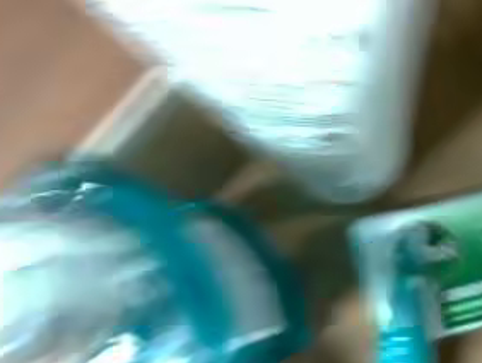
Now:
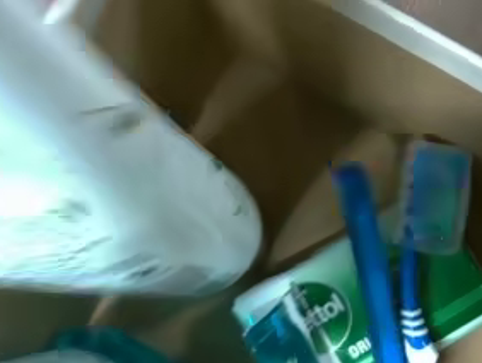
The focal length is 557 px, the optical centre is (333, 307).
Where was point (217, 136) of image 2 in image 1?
hidden
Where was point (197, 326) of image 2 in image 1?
[310, 236]
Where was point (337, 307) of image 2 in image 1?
[450, 252]
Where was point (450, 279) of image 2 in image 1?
out of view
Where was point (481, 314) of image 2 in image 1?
out of view
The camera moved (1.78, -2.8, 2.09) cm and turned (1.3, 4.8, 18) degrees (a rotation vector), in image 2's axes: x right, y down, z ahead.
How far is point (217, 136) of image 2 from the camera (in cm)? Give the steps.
Same point in image 1: hidden, so can't triangulate
Estimated depth ~ 23.1 cm
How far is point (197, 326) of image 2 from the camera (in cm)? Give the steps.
Same point in image 1: (310, 236)
Lens distortion: small
Corrected for the turn = (310, 236) rotated by (-1.3, -4.8, -18) degrees = (245, 266)
Shift in y = 266 - 326 = -60 px
Pixels from centre = 266 - 307 = -41 px
Depth = (focal length * move down - pixels from centre * move ahead) / shift = (557 * (-2.8) - (-41) * 2.09) / (-60) = (-1559.6 - (-85.69)) / (-60) = -1473.91 / (-60) = 24.6 cm
